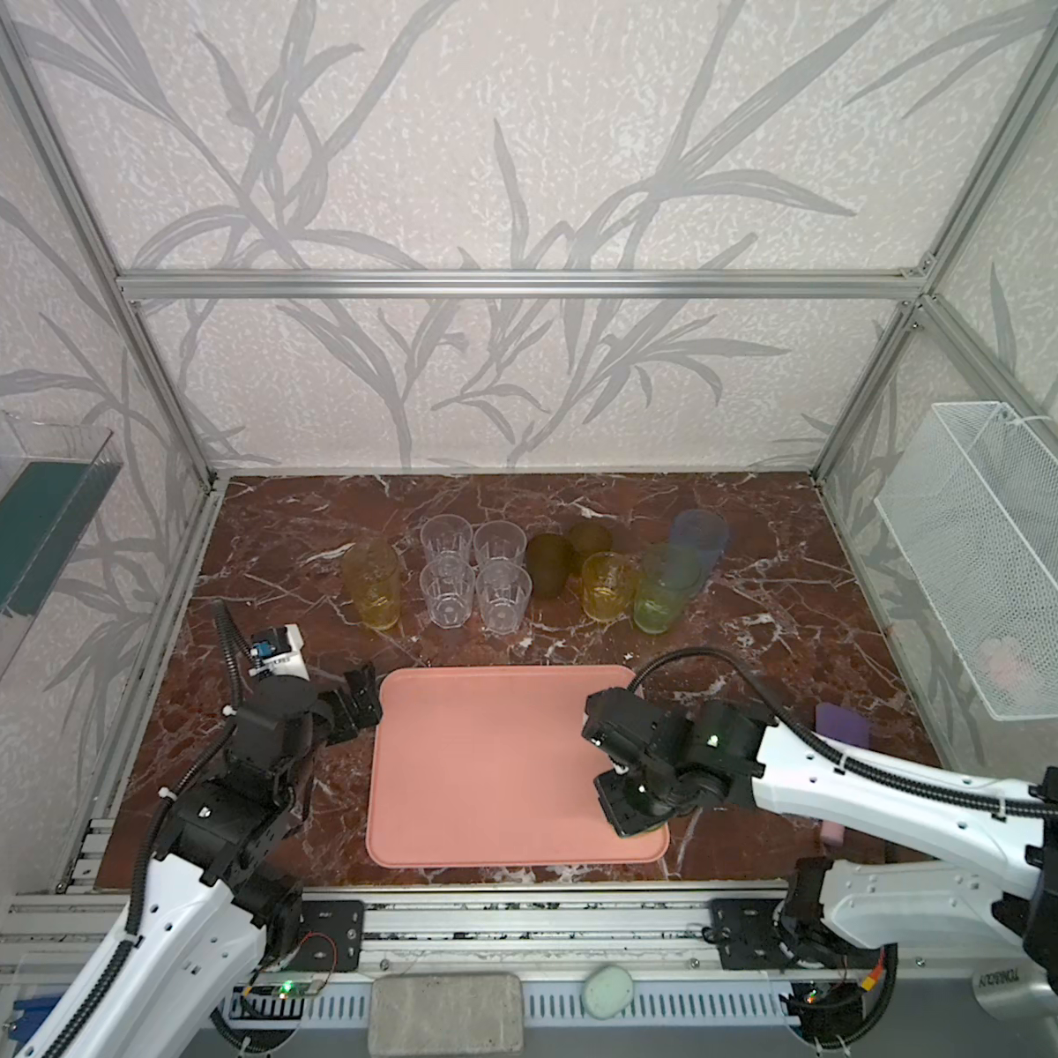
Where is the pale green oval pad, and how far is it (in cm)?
(608, 988), 70.0 cm
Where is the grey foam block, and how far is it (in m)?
(412, 1013), 0.678 m
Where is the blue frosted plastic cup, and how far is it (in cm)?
(694, 536), 100.4 cm
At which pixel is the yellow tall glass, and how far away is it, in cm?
(368, 565), 108.6 cm
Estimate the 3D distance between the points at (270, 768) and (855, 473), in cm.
112.0
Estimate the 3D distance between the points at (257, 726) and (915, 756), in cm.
86.8
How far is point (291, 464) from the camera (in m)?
1.274
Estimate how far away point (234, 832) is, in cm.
53.4
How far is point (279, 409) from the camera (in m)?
1.173
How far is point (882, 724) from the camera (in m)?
0.926
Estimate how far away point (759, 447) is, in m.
1.256
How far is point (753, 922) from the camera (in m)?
0.758
